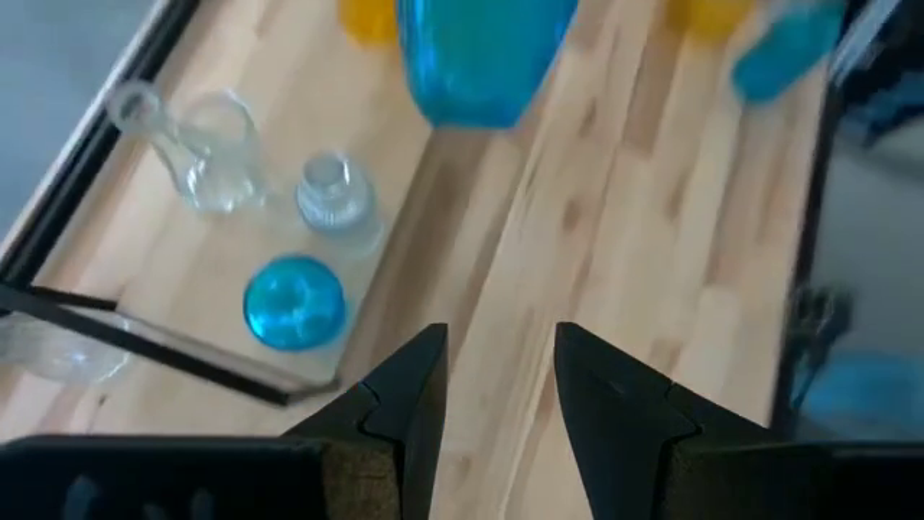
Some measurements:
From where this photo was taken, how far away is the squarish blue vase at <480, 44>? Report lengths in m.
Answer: Its depth is about 0.170 m.
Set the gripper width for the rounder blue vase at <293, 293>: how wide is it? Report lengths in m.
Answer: 0.069 m
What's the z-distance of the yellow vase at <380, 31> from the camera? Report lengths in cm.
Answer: Approximately 46.2 cm.
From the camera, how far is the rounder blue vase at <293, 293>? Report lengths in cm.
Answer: Maybe 32.4 cm.
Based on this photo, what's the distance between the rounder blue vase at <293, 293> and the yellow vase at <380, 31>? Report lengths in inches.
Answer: Best guess: 11.4 in.
